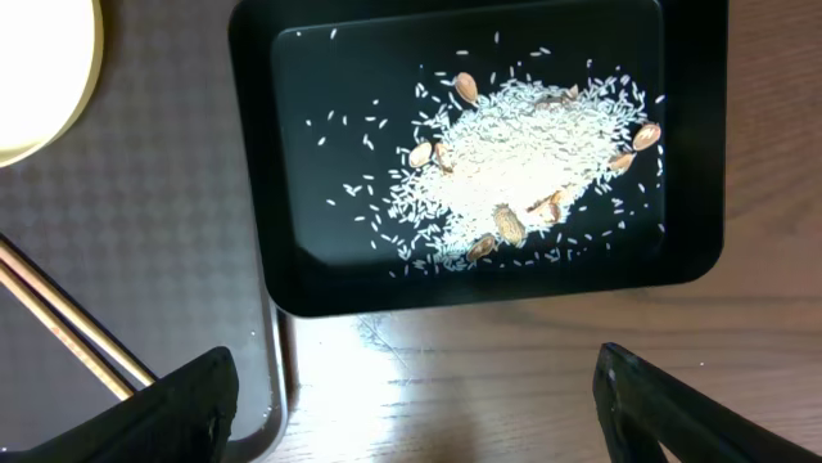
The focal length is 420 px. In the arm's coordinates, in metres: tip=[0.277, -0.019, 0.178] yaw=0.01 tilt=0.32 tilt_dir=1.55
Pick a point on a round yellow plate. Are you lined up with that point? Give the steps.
Round yellow plate: pixel (49, 27)
Where the gripper would land: (405, 250)
Offset right in the picture ≈ -0.222 m
Offset up in the picture ≈ 0.140 m
Picture right, in the arm's axes = (cos(yaw), sin(yaw)) = (cos(0.01), sin(0.01)) = (1.000, 0.010)
Picture up, in the arm's axes = (-sin(yaw), cos(yaw)) = (-0.010, 1.000)
Move = offset right × picture right + offset up × picture up = -0.222 × (1.000, 0.010) + 0.140 × (-0.010, 1.000) = (-0.223, 0.138) m
Goal = tip + move = (0.277, -0.019) + (-0.223, 0.138) = (0.054, 0.119) m
Distance to move = √((-0.223)² + 0.138²) = 0.262 m
Lined up (within 0.02 m)? 0.262 ≥ 0.02, so no
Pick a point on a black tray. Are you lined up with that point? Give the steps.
Black tray: pixel (310, 75)
Where the gripper would land: (405, 250)
Offset right in the picture ≈ -0.062 m
Offset up in the picture ≈ 0.113 m
Picture right, in the arm's axes = (cos(yaw), sin(yaw)) = (cos(0.01), sin(0.01)) = (1.000, 0.010)
Picture up, in the arm's axes = (-sin(yaw), cos(yaw)) = (-0.010, 1.000)
Move = offset right × picture right + offset up × picture up = -0.062 × (1.000, 0.010) + 0.113 × (-0.010, 1.000) = (-0.063, 0.112) m
Goal = tip + move = (0.277, -0.019) + (-0.063, 0.112) = (0.214, 0.093) m
Distance to move = √((-0.063)² + 0.112²) = 0.129 m
Lined up (within 0.02 m)? 0.129 ≥ 0.02, so no
